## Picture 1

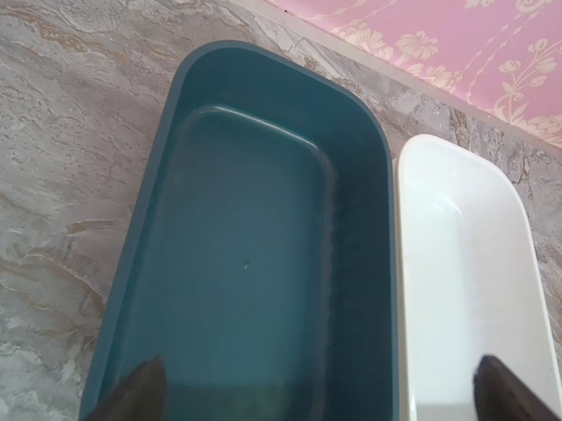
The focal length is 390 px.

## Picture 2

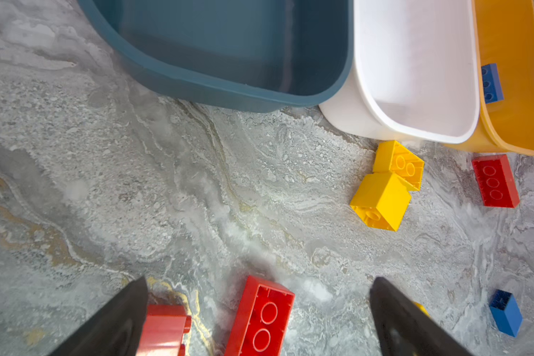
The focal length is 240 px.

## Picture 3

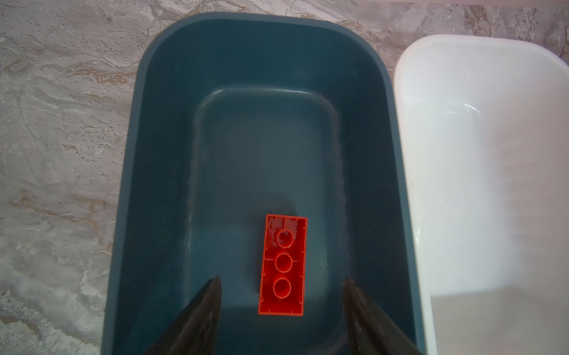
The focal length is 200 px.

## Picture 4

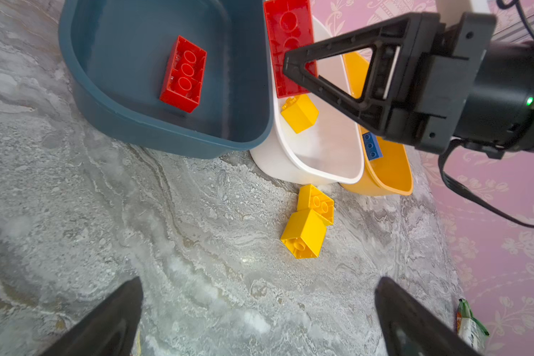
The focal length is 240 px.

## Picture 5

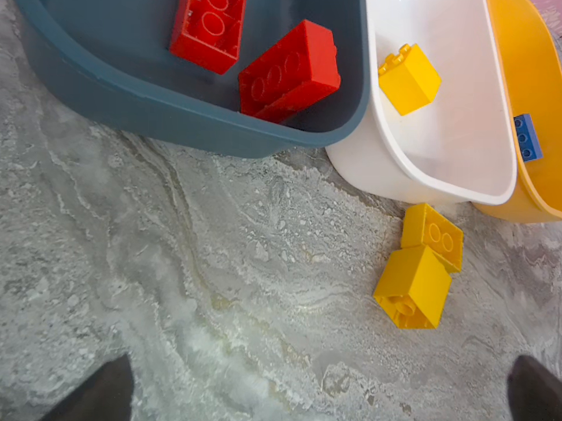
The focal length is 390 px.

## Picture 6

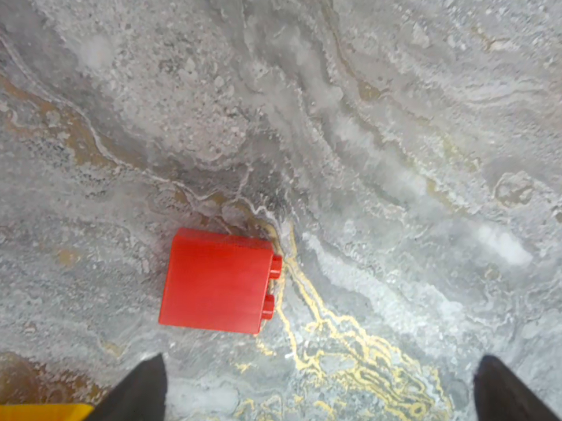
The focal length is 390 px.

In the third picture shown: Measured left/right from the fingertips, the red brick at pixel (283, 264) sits 0.2cm to the right.
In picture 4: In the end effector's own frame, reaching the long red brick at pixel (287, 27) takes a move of 2.3cm to the right, 8.5cm up and 13.3cm forward.
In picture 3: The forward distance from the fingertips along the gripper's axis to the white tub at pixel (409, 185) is 4.6cm.
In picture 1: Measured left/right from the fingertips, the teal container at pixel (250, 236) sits 4.8cm to the left.
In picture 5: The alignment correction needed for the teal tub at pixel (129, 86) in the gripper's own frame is 6.2cm to the left and 4.8cm up.
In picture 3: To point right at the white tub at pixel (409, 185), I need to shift 8.0cm to the right and 2.6cm up.
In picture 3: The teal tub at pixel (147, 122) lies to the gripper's left.
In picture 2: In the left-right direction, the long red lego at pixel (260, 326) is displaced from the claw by 0.2cm to the right.
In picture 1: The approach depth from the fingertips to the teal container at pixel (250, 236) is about 16.6cm.
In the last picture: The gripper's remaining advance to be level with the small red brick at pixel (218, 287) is 5.2cm.
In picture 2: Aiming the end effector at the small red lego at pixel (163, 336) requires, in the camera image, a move down.
